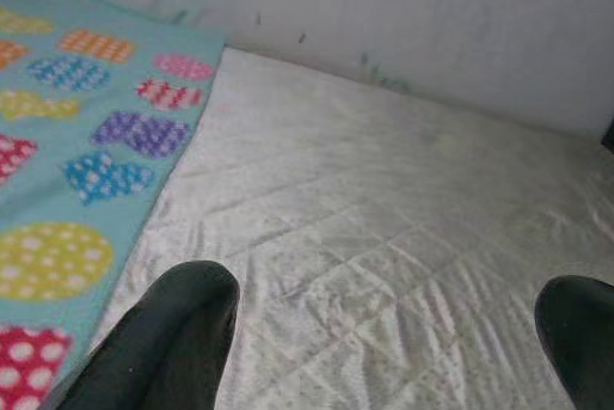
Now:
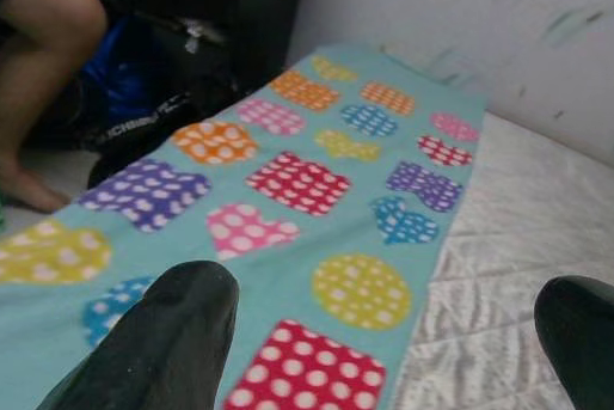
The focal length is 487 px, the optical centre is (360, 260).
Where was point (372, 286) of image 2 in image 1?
[60, 253]
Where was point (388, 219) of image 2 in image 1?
[88, 176]
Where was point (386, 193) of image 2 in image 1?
[87, 149]
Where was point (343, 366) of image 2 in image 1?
[12, 349]
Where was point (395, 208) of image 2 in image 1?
[98, 163]
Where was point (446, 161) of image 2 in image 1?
[171, 104]
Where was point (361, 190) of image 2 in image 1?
[51, 152]
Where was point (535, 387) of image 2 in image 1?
[263, 306]
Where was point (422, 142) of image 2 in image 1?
[141, 88]
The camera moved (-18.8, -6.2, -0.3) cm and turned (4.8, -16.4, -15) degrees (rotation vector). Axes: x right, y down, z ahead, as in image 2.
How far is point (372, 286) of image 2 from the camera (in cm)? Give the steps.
In image 1: (60, 253)
Lens distortion: small
Without the rotation = (60, 253) rotated by (-4.8, 16.4, 15) degrees = (232, 241)
Disparity in x = 232 − 372 = -140 px
Pixels from centre = 232 − 360 = -128 px
Depth = (focal length × move right − pixels from centre × move ahead) ÷ disparity = (487 × (-18.8) − (-128) × (-0.3)) ÷ (-140) = (-9155.6 − 38.4) ÷ (-140) = -9194 ÷ (-140) = 65.7 cm
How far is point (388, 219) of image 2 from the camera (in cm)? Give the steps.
In image 1: (88, 176)
Lens distortion: small
Without the rotation = (88, 176) rotated by (-4.8, 16.4, 15) degrees = (272, 181)
Disparity in x = 272 − 388 = -116 px
Pixels from centre = 272 − 360 = -88 px
Depth = (focal length × move right − pixels from centre × move ahead) ÷ disparity = (487 × (-18.8) − (-88) × (-0.3)) ÷ (-116) = (-9155.6 − 26.4) ÷ (-116) = -9182 ÷ (-116) = 79.2 cm
